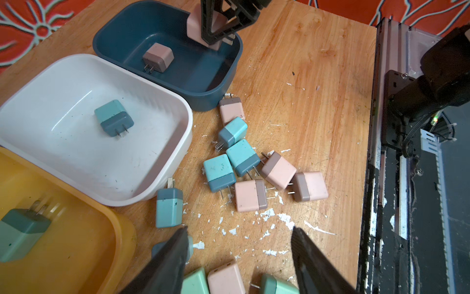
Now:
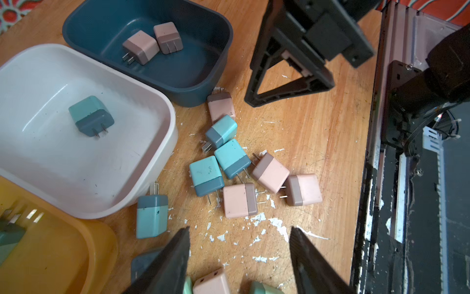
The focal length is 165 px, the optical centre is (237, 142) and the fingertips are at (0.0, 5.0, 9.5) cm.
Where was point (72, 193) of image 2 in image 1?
[95, 187]
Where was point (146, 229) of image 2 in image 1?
[165, 219]
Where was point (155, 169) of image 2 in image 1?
[173, 165]
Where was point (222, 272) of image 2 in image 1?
[235, 263]
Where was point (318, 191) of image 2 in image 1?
[324, 187]
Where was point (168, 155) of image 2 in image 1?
[183, 154]
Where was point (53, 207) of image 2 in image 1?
[85, 196]
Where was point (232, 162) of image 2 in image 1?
[242, 160]
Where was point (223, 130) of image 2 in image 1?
[235, 130]
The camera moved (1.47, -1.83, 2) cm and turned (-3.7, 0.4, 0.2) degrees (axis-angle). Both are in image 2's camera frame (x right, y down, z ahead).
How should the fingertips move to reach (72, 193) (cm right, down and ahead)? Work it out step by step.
Same point in image 1: (95, 187)
Lens distortion: small
Without the rotation = (95, 187) rotated by (3.7, -0.4, -0.2) degrees = (95, 176)
Parallax in x = 95 - 72 = 23 px
Pixels from centre = 95 - 237 = -142 px
Depth = (focal length * move right - pixels from centre * move ahead) / parallax = (165 * 1.47 - (-142) * 2) / 23 = (242.55 - (-284)) / 23 = 526.55 / 23 = 22.9 cm
Right of the camera ~ -23.1 cm
Down from the camera ~ 6.7 cm
Offset = (right, down, depth) - fingertips = (-23.1, 6.7, 22.9) - (0.0, 5.0, 9.5) = (-23.1, 1.7, 13.4) cm
Would closing now pinch that exact spot? no
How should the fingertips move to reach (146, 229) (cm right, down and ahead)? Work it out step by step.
Same point in image 1: (165, 219)
Lens distortion: small
Without the rotation = (165, 219) rotated by (3.7, -0.4, -0.2) degrees = (166, 207)
Parallax in y = 207 - 229 = -22 px
Pixels from centre = 207 - 142 = 65 px
Depth = (focal length * move down - pixels from centre * move ahead) / parallax = (165 * (-1.83) - 65 * 2) / (-22) = (-301.95 - 130) / (-22) = -431.95 / (-22) = 19.6 cm
Right of the camera ~ -10.8 cm
Down from the camera ~ 9.8 cm
Offset = (right, down, depth) - fingertips = (-10.8, 9.8, 19.6) - (0.0, 5.0, 9.5) = (-10.8, 4.8, 10.1) cm
Would closing now pinch that exact spot? no
